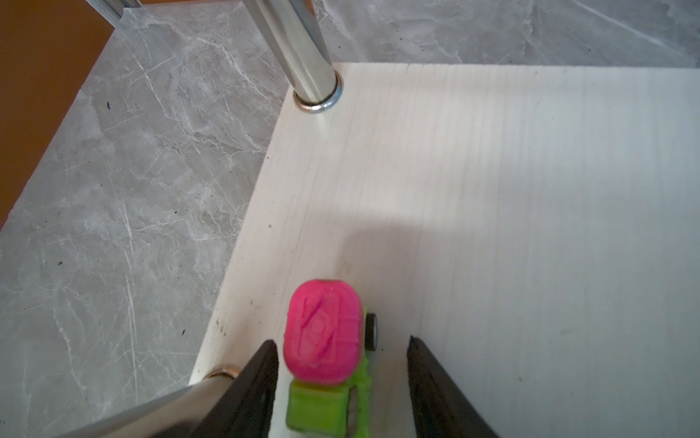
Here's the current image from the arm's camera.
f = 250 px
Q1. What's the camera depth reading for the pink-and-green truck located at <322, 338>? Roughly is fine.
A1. Roughly 0.08 m

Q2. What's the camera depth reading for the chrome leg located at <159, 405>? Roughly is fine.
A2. Roughly 0.08 m

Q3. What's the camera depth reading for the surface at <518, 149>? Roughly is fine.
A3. Roughly 0.11 m

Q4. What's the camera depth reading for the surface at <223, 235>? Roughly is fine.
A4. Roughly 0.21 m

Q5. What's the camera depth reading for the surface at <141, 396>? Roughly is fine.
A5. Roughly 0.19 m

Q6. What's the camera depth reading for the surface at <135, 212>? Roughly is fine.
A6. Roughly 0.24 m

